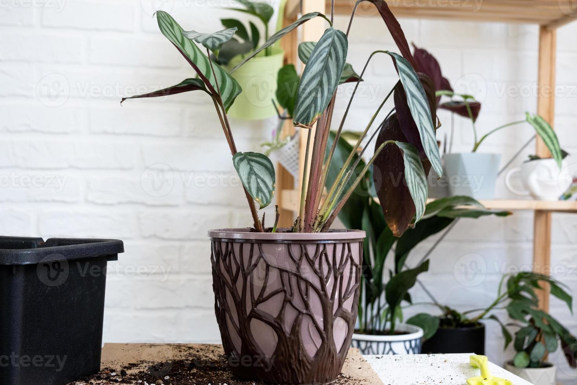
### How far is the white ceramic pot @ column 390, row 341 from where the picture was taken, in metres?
The white ceramic pot @ column 390, row 341 sits about 1.458 metres away.

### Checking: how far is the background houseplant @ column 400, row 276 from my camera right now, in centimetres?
The background houseplant @ column 400, row 276 sits about 147.3 centimetres away.

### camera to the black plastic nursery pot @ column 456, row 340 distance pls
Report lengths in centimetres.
The camera is 157.3 centimetres from the black plastic nursery pot @ column 456, row 340.

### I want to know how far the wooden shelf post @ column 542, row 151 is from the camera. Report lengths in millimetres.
It's 1739 millimetres away.

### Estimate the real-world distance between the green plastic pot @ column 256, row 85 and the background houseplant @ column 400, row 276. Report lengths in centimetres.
roughly 48.1 centimetres

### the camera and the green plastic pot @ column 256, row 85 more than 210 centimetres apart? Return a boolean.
False

